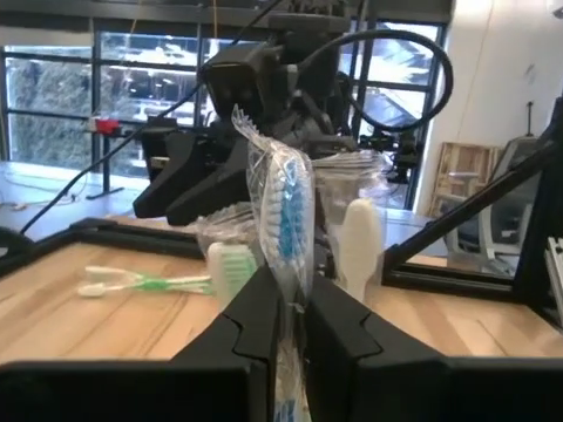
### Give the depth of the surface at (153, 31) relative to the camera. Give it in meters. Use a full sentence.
Measured from the camera, the surface at (153, 31) is 4.18 m away.

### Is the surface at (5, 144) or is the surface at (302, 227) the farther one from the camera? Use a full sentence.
Of the surface at (5, 144) and the surface at (302, 227), the more remote from the camera is the surface at (5, 144).

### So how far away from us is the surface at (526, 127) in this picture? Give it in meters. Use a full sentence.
In this image, the depth of the surface at (526, 127) is roughly 3.90 m.

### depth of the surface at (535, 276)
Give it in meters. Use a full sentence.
Along the camera's viewing axis, the surface at (535, 276) is 0.58 m out.

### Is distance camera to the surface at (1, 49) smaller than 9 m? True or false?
True.

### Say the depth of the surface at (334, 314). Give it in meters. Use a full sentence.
From the viewpoint of this photo, the surface at (334, 314) is 0.07 m away.

